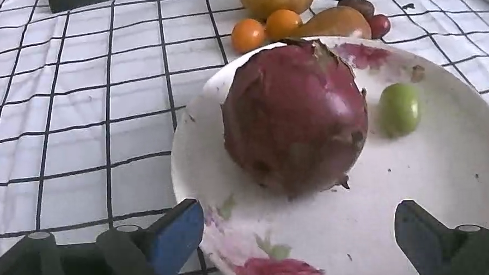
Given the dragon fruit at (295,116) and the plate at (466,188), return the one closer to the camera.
It's the dragon fruit.

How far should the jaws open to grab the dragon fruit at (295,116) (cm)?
My estimate is 7.1 cm.

